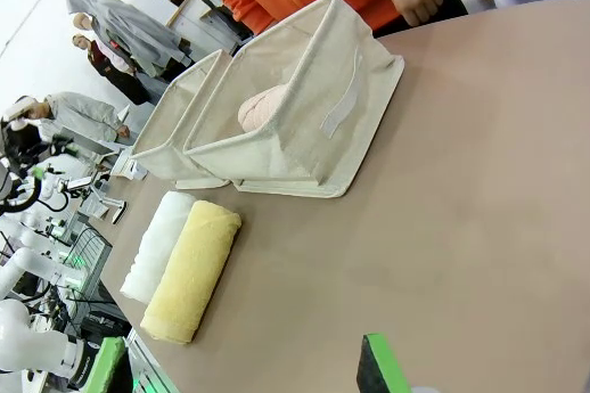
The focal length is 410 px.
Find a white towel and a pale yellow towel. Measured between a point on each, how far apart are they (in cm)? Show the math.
White towel: pixel (152, 245), depth ≈ 70.1 cm
Pale yellow towel: pixel (193, 272), depth ≈ 57.5 cm
Gap across the image ≈ 9.7 cm
Depth gap = 70.1 − 57.5 = 12.6 cm
Distance = √(gap across the image² + depth gap²) = √(9.7² + 12.6²) = 15.9 cm
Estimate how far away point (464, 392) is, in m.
0.262
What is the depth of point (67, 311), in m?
2.053
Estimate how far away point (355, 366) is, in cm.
35.2
